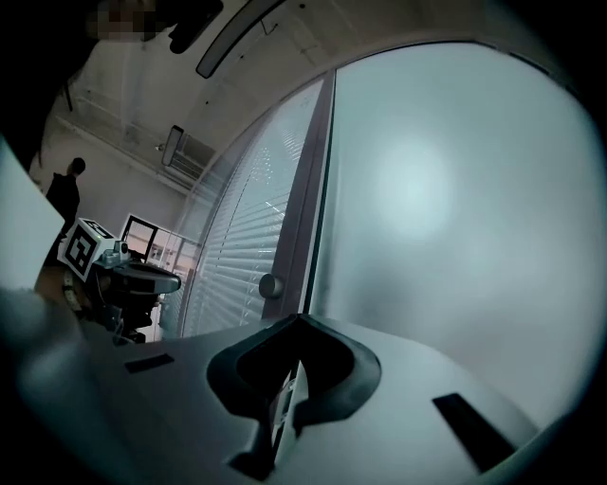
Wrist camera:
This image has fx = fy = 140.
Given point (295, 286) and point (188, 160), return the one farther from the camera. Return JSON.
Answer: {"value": "point (188, 160)"}
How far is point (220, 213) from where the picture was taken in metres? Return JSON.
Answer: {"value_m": 0.490}
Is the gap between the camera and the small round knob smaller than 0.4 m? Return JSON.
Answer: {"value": true}
